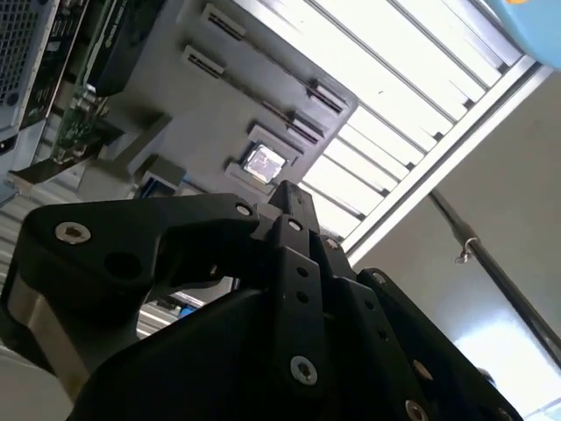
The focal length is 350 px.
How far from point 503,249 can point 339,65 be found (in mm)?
1399

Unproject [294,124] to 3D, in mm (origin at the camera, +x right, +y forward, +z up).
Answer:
(14, 332, 81)

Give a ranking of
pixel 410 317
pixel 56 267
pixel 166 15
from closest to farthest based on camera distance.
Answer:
1. pixel 56 267
2. pixel 410 317
3. pixel 166 15

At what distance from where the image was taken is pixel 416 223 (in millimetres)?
1347

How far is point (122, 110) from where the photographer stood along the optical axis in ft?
1.094

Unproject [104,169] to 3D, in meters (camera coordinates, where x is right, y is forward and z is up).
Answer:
(-0.113, 0.223, 0.026)

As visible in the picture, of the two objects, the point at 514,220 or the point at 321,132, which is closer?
the point at 321,132

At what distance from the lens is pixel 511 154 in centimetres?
117.8

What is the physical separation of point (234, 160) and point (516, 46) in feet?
0.926

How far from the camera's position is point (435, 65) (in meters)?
0.319

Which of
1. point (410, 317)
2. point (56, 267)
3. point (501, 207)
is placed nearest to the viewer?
point (56, 267)

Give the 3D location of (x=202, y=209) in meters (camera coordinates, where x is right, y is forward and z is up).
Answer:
(-0.022, 0.100, 0.000)

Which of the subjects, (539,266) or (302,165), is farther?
(539,266)

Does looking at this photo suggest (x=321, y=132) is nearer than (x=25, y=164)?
Yes

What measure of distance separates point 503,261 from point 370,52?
1.439m

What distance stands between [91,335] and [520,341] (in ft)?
7.122

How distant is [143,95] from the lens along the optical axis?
0.326 metres

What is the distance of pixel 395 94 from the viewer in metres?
0.333

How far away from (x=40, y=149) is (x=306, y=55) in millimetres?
292

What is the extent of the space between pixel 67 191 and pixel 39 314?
376mm

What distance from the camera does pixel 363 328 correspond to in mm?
79

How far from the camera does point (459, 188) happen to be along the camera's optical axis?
1248 millimetres

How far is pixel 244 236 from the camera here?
0.108 meters
